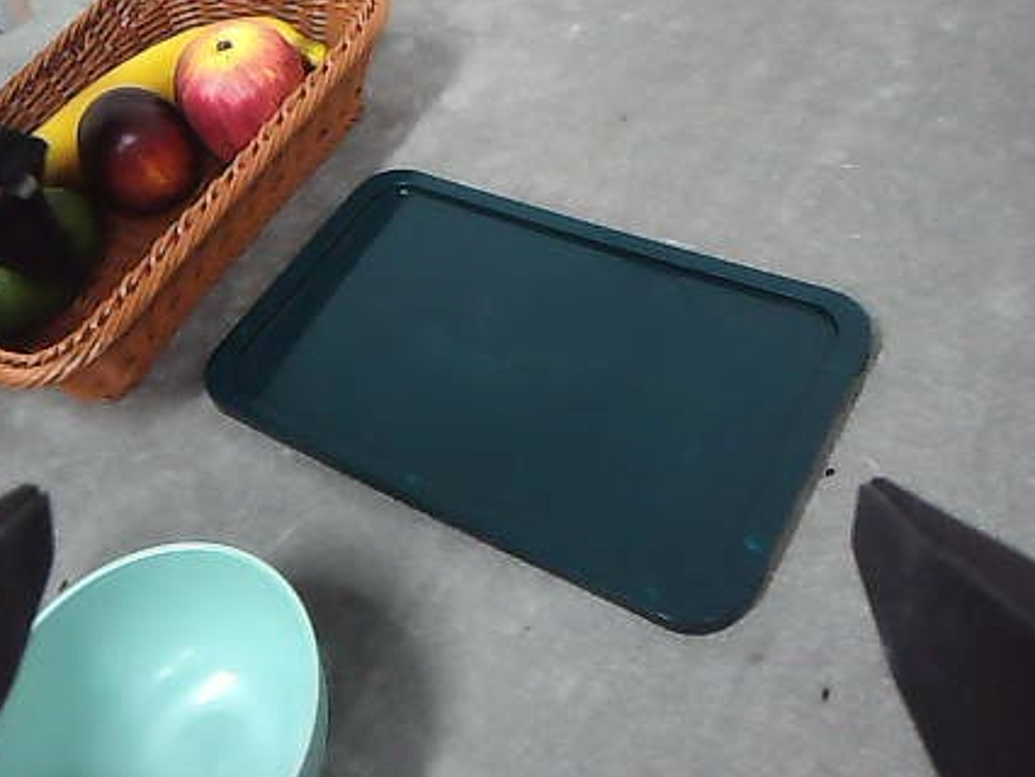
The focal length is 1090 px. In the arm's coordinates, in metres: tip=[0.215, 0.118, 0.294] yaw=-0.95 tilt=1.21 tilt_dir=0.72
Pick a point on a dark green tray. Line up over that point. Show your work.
Dark green tray: pixel (540, 380)
Where the gripper would land: below the image
Offset right in the image ≈ -0.028 m
Offset up in the image ≈ 0.241 m
Image right, in the arm's axes = (cos(yaw), sin(yaw)) = (cos(-0.95), sin(-0.95)) = (0.582, -0.813)
Image up, in the arm's axes = (-sin(yaw), cos(yaw)) = (0.813, 0.582)
Move = offset right × image right + offset up × image up = -0.028 × (0.582, -0.813) + 0.241 × (0.813, 0.582) = (0.180, 0.163) m
New position = tip + move = (0.215, 0.118) + (0.180, 0.163) = (0.395, 0.281) m
Distance to move = √(0.180² + 0.163²) = 0.243 m
Lined up already (within 0.02 m)? 0.243 ≥ 0.02, so no
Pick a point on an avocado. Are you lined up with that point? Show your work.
Avocado: pixel (3, 299)
Where the gripper would land: below the image
Offset right in the image ≈ -0.272 m
Offset up in the image ≈ 0.295 m
Image right, in the arm's axes = (cos(yaw), sin(yaw)) = (cos(-0.95), sin(-0.95)) = (0.582, -0.813)
Image up, in the arm's axes = (-sin(yaw), cos(yaw)) = (0.813, 0.582)
Move = offset right × image right + offset up × image up = -0.272 × (0.582, -0.813) + 0.295 × (0.813, 0.582) = (0.082, 0.393) m
New position = tip + move = (0.215, 0.118) + (0.082, 0.393) = (0.297, 0.511) m
Distance to move = √(0.082² + 0.393²) = 0.401 m
Lined up (within 0.02 m)? 0.401 ≥ 0.02, so no
